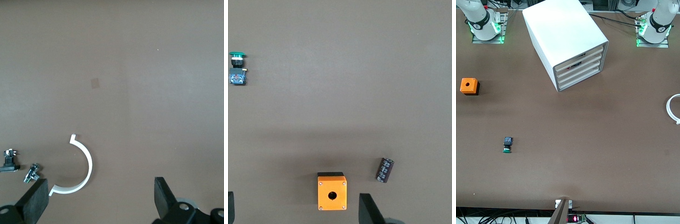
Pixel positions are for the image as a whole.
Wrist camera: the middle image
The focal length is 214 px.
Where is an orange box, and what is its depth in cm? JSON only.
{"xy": [332, 191], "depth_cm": 55.1}
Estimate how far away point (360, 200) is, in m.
0.143
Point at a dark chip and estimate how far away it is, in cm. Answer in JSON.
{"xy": [384, 170], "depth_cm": 57.0}
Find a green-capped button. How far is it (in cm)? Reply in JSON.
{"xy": [236, 68], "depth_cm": 53.1}
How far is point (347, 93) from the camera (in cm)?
56.6
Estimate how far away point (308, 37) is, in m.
0.547
